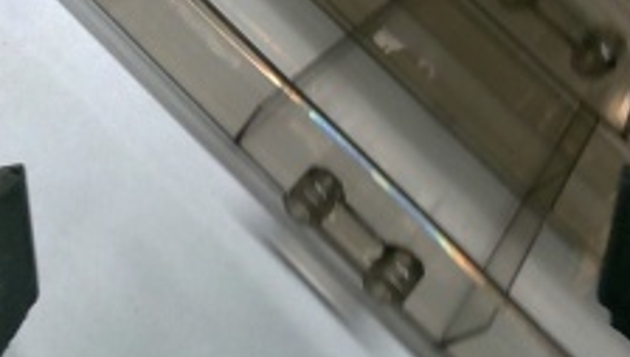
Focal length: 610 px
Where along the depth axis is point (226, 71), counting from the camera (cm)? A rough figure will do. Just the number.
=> 14
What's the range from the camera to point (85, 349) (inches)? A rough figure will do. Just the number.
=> 5
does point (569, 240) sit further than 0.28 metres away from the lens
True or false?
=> False.
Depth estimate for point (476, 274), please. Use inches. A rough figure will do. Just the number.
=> 5
